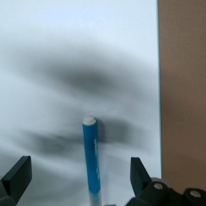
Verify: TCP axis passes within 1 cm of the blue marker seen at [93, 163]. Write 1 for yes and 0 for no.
0
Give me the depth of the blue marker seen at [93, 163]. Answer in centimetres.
The depth is 20.8 cm.
